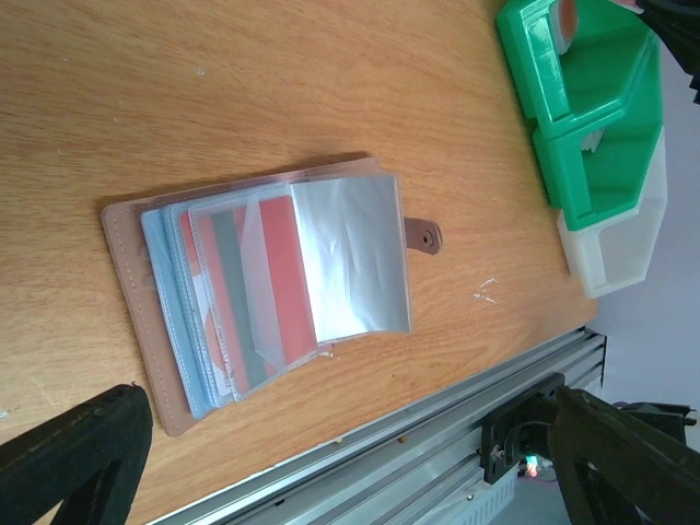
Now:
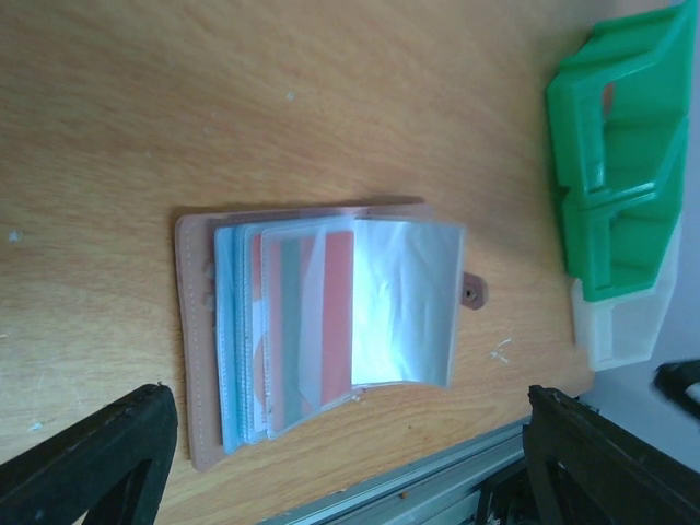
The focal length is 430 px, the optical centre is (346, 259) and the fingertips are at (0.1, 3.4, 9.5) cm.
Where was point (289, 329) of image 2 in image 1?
[236, 298]
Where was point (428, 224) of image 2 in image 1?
[364, 177]
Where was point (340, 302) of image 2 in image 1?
[289, 265]
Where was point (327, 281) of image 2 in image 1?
[270, 247]
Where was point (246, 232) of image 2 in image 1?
[172, 212]
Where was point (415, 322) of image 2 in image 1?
[369, 274]
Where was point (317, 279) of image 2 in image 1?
[258, 247]
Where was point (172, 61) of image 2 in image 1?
[64, 57]
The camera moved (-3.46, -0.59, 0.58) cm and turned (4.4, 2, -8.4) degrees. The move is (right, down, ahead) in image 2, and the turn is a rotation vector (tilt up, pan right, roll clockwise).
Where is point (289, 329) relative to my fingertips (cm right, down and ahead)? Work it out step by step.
Match in image 1: (236, 298)
Lens distortion: small
With the camera's turn undone = (236, 298) rotated by (-4.4, -2, 8.4) degrees = (212, 314)
Shift in x = 212 - 289 = -77 px
Pixels from centre = 212 - 346 = -134 px
Depth = (focal length · move right - pixels from centre · move ahead) / shift = (430 · (-3.46) - (-134) · 0.58) / (-77) = (-1487.8 - (-77.72)) / (-77) = -1410.08 / (-77) = 18.3 cm
Right of the camera = (x - centre x) · depth / focal length = (289 - 346) · 18.3 / 430 = -2.4 cm
Down from the camera = (y - centre y) · depth / focal length = (329 - 259) · 18.3 / 430 = 3.0 cm
Offset = (right, down, depth) - fingertips = (-2.4, 3.0, 18.3) - (0.1, 3.4, 9.5) = (-2.5, -0.4, 8.8) cm
Would closing now pinch that exact spot? no
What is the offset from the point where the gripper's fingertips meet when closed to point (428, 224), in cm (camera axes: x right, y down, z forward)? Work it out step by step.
Match in image 1: (364, 177)
Lens distortion: small
With the camera's turn undone = (364, 177) rotated by (-4.4, -2, 8.4) degrees = (358, 213)
Shift in x = 358 - 428 = -70 px
Pixels from centre = 358 - 346 = 12 px
Depth = (focal length · move right - pixels from centre · move ahead) / shift = (430 · (-3.46) - 12 · 0.58) / (-70) = (-1487.8 - 6.96) / (-70) = -1494.76 / (-70) = 21.4 cm
Right of the camera = (x - centre x) · depth / focal length = (428 - 346) · 21.4 / 430 = 4.1 cm
Down from the camera = (y - centre y) · depth / focal length = (224 - 259) · 21.4 / 430 = -1.7 cm
Offset = (right, down, depth) - fingertips = (4.1, -1.7, 21.4) - (0.1, 3.4, 9.5) = (4.0, -5.1, 11.9) cm
Would closing now pinch that exact spot? no
